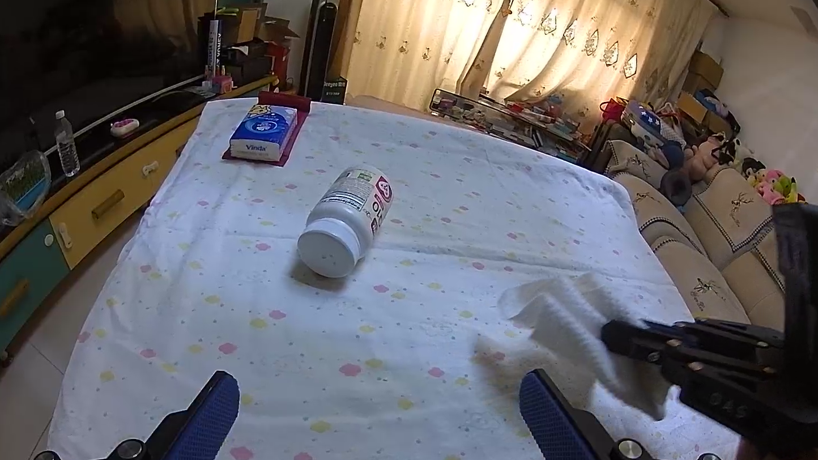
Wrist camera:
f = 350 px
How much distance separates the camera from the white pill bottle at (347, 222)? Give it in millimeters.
About 217 mm.

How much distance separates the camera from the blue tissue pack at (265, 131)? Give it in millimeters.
About 311 mm.

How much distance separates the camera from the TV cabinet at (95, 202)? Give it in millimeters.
About 901 mm.

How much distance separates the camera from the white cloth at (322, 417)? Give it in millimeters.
About 166 mm.

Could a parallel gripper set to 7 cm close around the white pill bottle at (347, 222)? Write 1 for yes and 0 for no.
1

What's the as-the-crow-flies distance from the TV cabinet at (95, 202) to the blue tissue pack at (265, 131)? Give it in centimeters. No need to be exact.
About 105 cm.

